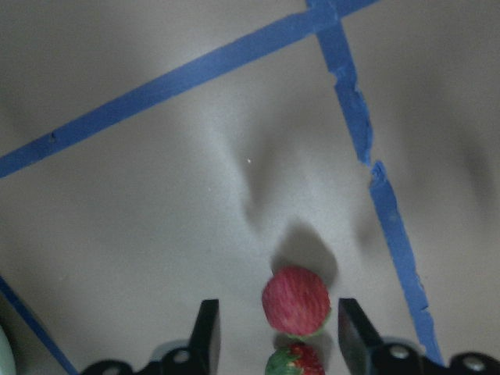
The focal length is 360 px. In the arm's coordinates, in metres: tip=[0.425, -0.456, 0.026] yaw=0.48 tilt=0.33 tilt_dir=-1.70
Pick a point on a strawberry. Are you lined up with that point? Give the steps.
Strawberry: at (298, 358)
Spot straight below the gripper: (282, 298)
Offset right in the image ≈ 0.008 m
Offset up in the image ≈ -0.041 m
Image right, in the arm's axes = (cos(yaw), sin(yaw)) = (cos(0.48), sin(0.48)) = (0.887, 0.462)
Image up, in the arm's axes = (-sin(yaw), cos(yaw)) = (-0.462, 0.887)
Move = offset right · image right + offset up · image up = 0.008 · (0.887, 0.462) + (-0.041) · (-0.462, 0.887) = (0.026, -0.033) m
Goal = tip + move = (0.425, -0.456) + (0.026, -0.033) = (0.451, -0.489) m
Length of the move = √(0.026² + (-0.033)²) = 0.042 m
Lined up (within 0.02 m)? 0.042 ≥ 0.02, so no
